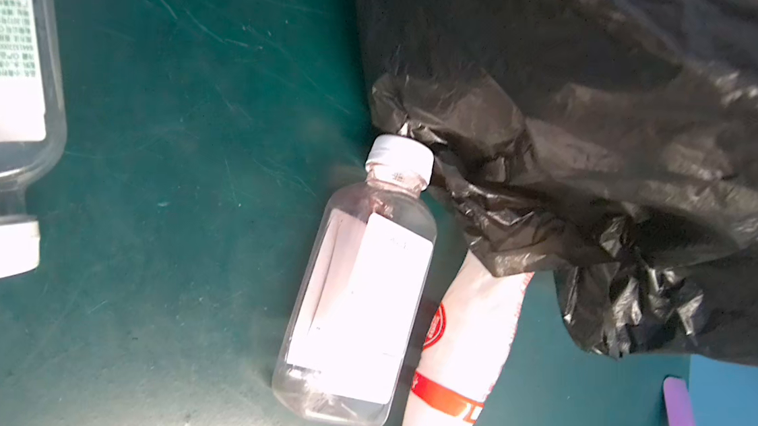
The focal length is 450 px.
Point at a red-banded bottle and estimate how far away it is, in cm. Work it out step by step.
Location: (461, 369)
Endpoints: (416, 370), (487, 396)
Size in the image = sqrt((487 - 416)^2 + (396 - 370)^2) = 76 px
Actual size ≈ 4.9 cm
Depth = focal length * actual size / size in the image = 450 * 4.9 / 76 = 29.0 cm
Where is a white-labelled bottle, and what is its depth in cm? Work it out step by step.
Location: (356, 307)
Endpoints: (306, 264), (421, 297)
Size in the image = sqrt((421 - 306)^2 + (297 - 264)^2) = 120 px
Actual size ≈ 7.0 cm
Depth = focal length * actual size / size in the image = 450 * 7.0 / 120 = 26.2 cm
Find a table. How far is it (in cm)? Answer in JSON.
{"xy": [181, 75], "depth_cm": 22.9}
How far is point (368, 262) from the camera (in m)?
0.251
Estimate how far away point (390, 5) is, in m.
0.223
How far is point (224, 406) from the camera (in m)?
0.247
